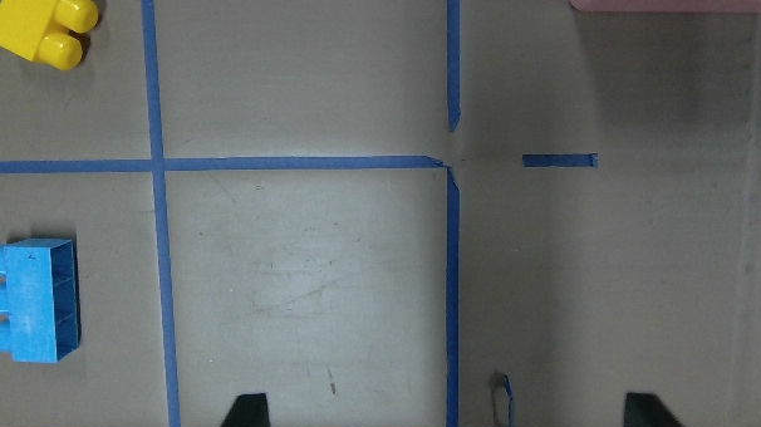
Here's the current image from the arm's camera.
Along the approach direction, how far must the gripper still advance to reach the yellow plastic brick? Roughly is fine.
285 millimetres
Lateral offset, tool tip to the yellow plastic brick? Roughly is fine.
281 millimetres left
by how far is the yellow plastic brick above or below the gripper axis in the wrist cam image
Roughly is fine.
162 millimetres up
